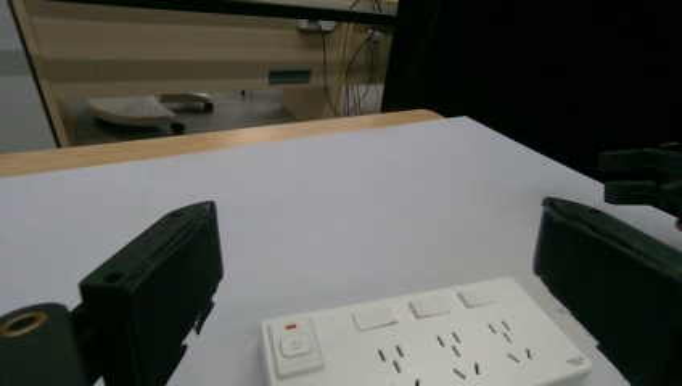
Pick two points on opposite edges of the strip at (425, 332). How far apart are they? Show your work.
Real span: about 21.6 cm
Endpoints: (261, 332), (562, 332)
Span in the image = 562 - 261 = 301 px
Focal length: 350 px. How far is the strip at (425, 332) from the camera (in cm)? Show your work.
Distance = focal length * real span / span in the image = 350 * 21.6 / 301 = 25.1 cm
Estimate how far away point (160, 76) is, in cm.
132.4
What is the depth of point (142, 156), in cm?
45.3
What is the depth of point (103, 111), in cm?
160.0
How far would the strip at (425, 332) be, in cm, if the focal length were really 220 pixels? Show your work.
Distance = focal length * real span / span in the image = 220 * 21.6 / 301 = 15.8 cm
